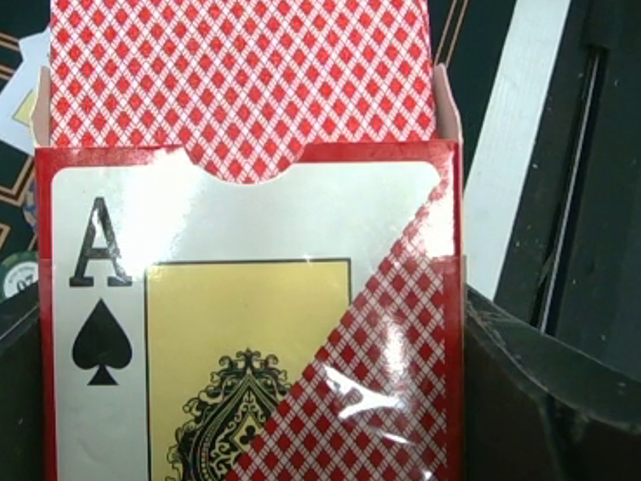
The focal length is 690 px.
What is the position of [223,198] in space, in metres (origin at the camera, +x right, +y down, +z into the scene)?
(-0.015, -0.006, 0.102)

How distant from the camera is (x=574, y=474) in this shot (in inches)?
1.30

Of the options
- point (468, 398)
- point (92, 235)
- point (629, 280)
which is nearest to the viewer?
point (468, 398)

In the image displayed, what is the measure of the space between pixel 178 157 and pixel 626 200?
15.69 inches

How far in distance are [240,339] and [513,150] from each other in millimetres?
369

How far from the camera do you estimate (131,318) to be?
0.101m

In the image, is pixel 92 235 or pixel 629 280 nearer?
pixel 92 235

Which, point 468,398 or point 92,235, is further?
point 92,235

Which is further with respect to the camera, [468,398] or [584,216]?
[584,216]

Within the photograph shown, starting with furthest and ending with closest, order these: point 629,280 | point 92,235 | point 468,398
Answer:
point 629,280 > point 92,235 > point 468,398

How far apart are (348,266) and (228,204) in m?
0.020

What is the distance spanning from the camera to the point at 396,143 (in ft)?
0.347

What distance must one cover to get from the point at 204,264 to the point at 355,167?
0.027m

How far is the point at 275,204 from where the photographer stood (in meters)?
0.102

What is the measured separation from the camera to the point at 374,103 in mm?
108

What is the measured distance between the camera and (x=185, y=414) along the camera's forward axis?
0.102 m

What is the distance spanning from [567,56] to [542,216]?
0.381ft

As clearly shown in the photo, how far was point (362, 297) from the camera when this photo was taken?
4.03 inches

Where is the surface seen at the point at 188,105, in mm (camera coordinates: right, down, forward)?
(-21, -21, 106)

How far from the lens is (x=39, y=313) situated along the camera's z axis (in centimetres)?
10.4

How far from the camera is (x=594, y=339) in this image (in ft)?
1.365

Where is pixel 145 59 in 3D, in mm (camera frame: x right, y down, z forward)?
(-28, -29, 107)

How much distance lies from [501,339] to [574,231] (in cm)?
36.0
